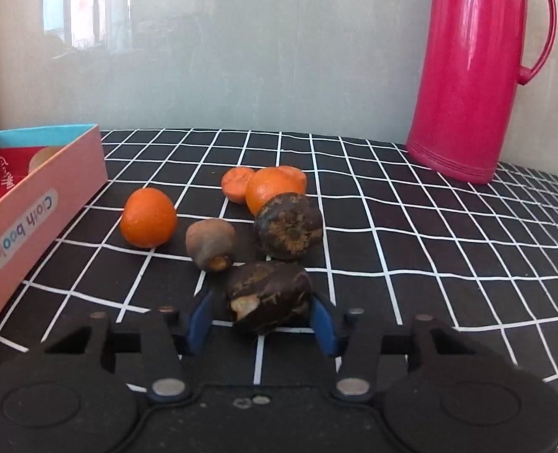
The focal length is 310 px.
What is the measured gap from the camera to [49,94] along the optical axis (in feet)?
1.279

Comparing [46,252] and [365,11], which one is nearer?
[46,252]

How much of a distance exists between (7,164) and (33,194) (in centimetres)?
18.4

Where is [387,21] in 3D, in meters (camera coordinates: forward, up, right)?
(0.341, 0.278, 0.153)

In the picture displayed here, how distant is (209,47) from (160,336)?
40.7 cm

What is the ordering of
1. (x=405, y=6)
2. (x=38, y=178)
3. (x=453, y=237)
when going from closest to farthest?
(x=38, y=178) < (x=453, y=237) < (x=405, y=6)

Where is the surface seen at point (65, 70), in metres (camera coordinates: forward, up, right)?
(0.370, 0.254, -0.341)

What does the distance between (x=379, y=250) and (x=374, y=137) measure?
0.902 ft

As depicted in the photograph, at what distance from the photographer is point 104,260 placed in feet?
0.604

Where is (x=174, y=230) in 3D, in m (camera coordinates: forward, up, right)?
(0.200, -0.002, -0.069)

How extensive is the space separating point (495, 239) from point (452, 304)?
0.379ft

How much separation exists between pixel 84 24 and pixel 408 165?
0.508 meters

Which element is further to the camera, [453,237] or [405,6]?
[405,6]

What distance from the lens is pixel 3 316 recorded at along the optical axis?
0.428 ft

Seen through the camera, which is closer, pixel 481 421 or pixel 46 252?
pixel 481 421

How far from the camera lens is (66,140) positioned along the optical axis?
0.784 feet

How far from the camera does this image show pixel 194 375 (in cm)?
13.1

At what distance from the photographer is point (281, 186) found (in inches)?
8.28

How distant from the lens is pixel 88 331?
0.074m

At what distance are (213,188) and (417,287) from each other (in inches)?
7.29

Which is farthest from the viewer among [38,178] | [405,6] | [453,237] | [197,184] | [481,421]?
[405,6]

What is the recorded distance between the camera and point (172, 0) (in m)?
0.327

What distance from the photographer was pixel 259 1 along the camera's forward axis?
33.3 centimetres
